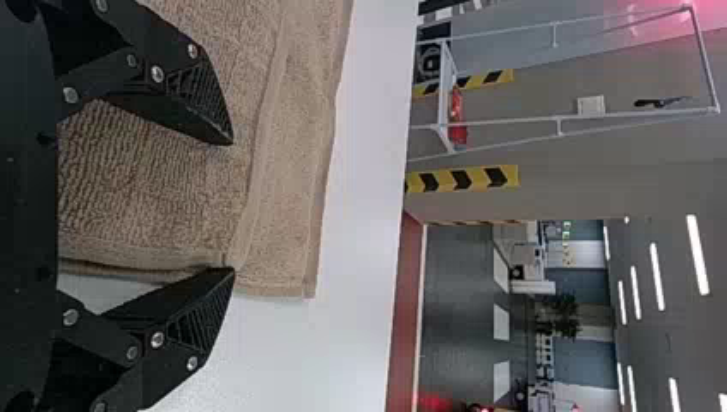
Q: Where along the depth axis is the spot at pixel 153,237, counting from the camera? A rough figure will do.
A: about 16 cm
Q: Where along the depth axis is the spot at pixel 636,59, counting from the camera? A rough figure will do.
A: about 189 cm
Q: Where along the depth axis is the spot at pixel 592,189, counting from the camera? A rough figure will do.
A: about 201 cm
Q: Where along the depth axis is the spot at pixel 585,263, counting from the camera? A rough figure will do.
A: about 1176 cm
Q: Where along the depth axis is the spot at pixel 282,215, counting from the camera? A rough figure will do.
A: about 24 cm
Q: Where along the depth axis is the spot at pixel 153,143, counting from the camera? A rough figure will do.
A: about 16 cm
